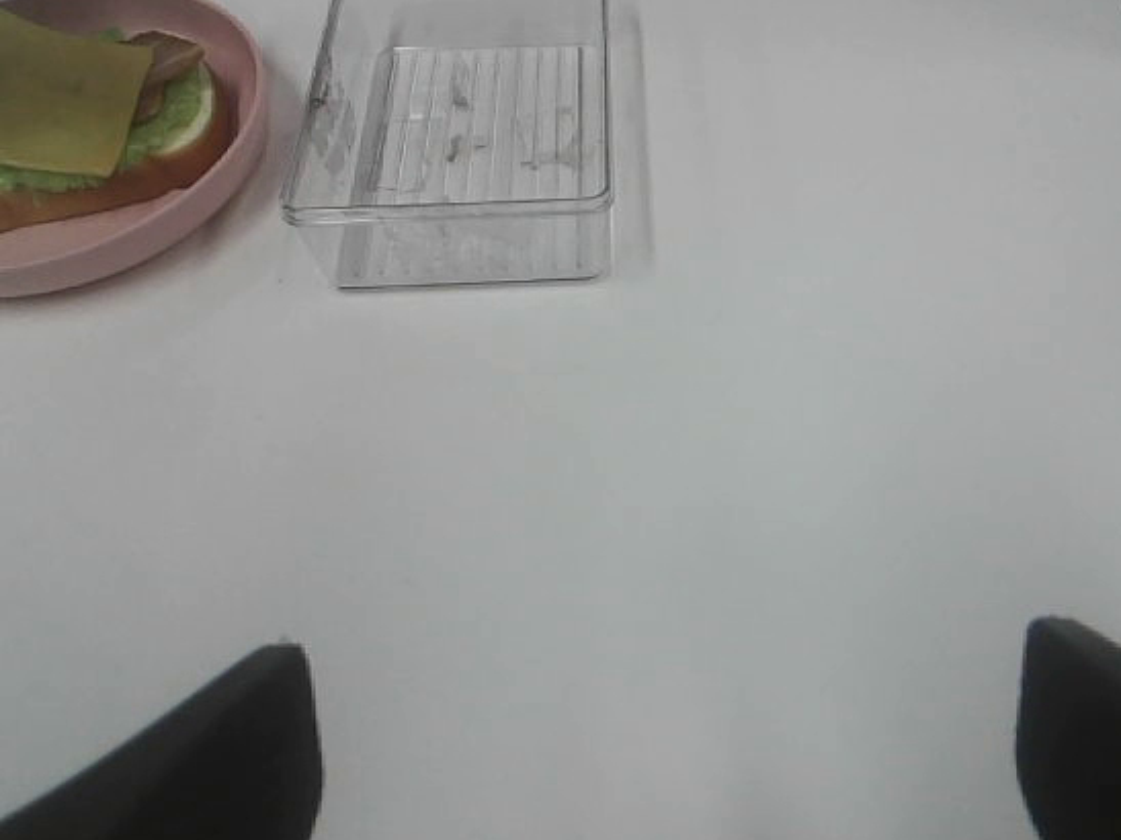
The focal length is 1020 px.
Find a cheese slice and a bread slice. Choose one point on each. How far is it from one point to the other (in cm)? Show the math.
Cheese slice: at (70, 89), depth: about 47.4 cm
Bread slice: at (193, 150), depth: about 47.1 cm
Difference across the image: about 6.4 cm
Depth difference = 47.4 - 47.1 = 0.3 cm
Total distance = sqrt(difference across the image^2 + depth difference^2) = sqrt(6.4^2 + 0.3^2) = 6.4 cm
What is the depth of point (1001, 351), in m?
0.42
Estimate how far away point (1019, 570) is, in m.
0.36
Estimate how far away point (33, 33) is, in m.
0.47
